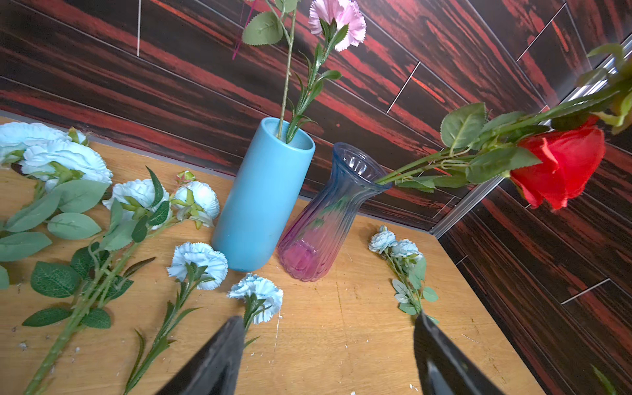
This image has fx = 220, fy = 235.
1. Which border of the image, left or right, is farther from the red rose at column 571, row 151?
Left.
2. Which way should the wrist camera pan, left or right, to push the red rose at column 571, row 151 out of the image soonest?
Left.
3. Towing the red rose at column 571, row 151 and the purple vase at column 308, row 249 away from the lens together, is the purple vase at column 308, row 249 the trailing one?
No.
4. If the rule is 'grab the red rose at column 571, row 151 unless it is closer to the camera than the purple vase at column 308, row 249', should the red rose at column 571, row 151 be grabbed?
No.
